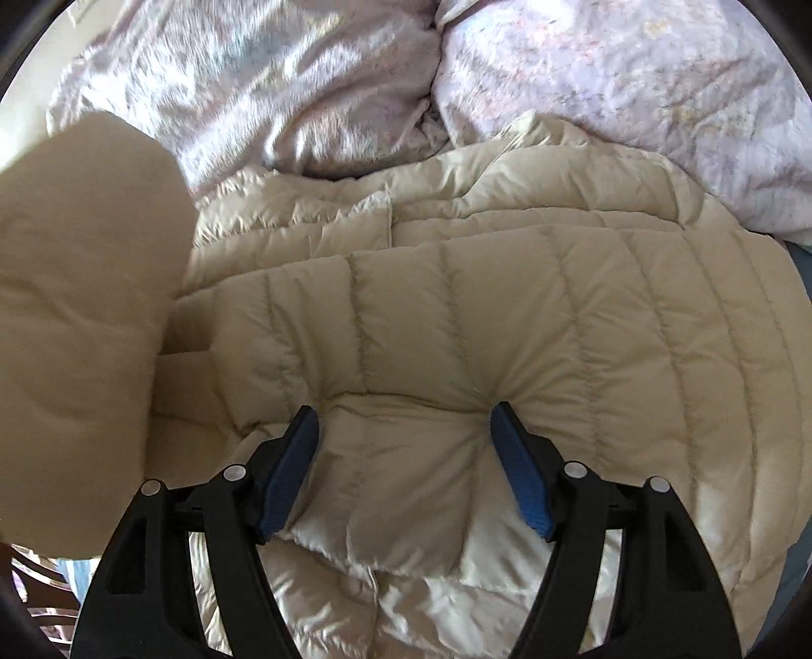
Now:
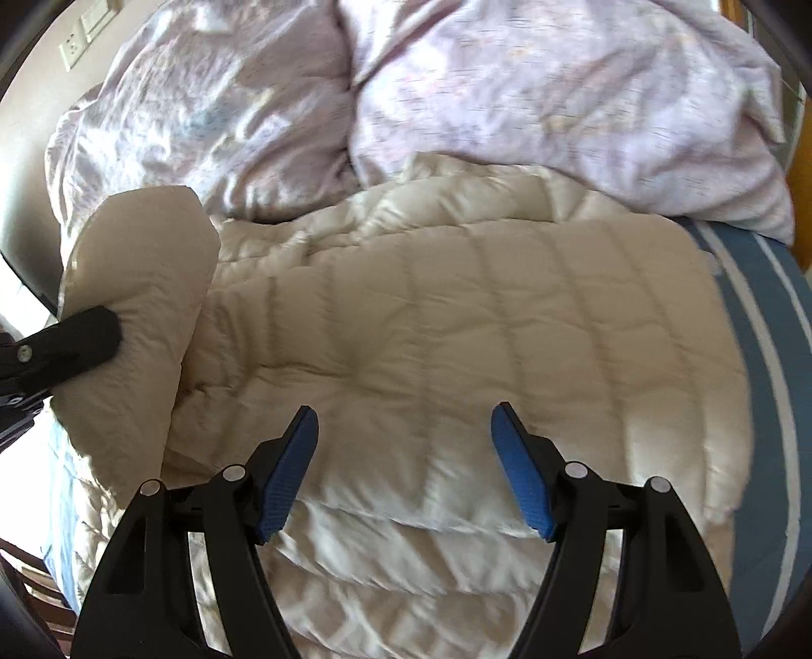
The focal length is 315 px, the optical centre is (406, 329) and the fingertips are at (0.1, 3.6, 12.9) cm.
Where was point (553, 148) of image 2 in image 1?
[677, 140]
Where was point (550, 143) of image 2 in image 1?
[675, 133]
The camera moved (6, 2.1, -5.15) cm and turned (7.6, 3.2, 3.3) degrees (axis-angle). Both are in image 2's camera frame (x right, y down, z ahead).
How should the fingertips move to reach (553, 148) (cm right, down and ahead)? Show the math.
Same point in image 1: (677, 140)
Lens distortion: too large to triangulate
Depth ≈ 21.4 cm
Right of the camera ≈ 12.6 cm
Down from the camera ≈ -15.4 cm
Offset = (right, down, depth) - fingertips = (12.6, -15.4, 21.4) - (0.1, 3.6, 12.9) = (12.5, -19.0, 8.5) cm
Would the fingertips close on that exact spot? no
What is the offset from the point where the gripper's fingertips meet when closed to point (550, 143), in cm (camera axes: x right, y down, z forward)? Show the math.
Same point in image 1: (675, 133)
Lens distortion: too large to triangulate
Depth ≈ 21.1 cm
Right of the camera ≈ 12.2 cm
Down from the camera ≈ -15.7 cm
Offset = (right, down, depth) - fingertips = (12.2, -15.7, 21.1) - (0.1, 3.6, 12.9) = (12.1, -19.3, 8.2) cm
Would the fingertips close on that exact spot? no
